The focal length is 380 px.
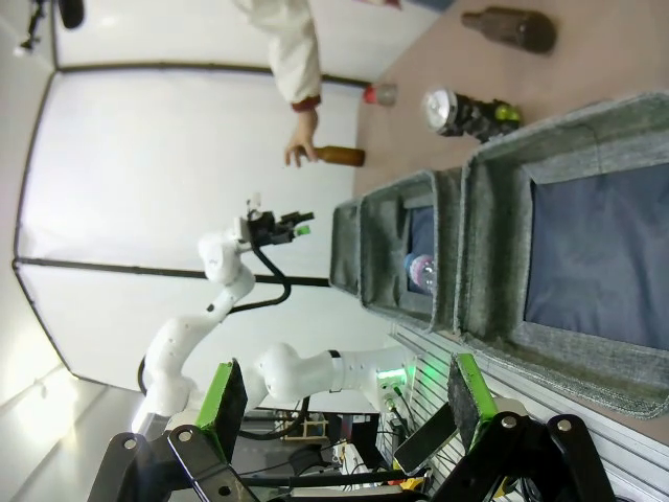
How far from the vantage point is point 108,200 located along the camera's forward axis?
1356 mm

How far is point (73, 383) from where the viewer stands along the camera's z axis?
6.814 ft

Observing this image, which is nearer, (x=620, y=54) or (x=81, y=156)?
(x=620, y=54)

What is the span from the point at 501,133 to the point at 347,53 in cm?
137.3

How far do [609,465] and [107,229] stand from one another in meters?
1.64

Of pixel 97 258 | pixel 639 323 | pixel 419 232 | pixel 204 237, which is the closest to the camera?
pixel 639 323

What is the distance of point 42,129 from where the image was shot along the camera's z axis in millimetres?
1286

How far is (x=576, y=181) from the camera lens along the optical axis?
33.2cm

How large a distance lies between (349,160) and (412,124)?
34.5cm

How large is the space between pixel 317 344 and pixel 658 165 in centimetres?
148.3

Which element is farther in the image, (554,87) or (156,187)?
(156,187)

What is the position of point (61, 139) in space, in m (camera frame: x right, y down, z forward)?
(-1.205, -0.520, 1.312)

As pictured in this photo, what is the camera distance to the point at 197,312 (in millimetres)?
1472

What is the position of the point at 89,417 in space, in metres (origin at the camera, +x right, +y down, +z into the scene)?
(-1.687, 1.097, 2.068)

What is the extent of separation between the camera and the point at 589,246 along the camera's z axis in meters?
0.32

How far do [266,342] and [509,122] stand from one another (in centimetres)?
135.6

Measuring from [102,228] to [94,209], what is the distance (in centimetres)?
9.1

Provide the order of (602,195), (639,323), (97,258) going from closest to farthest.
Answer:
(639,323)
(602,195)
(97,258)

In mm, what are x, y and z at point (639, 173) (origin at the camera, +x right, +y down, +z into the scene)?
(268, -75, 253)

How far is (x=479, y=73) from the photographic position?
51.4 centimetres

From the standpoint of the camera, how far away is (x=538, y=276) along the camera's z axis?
15.17 inches

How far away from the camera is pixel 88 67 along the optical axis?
1368 mm
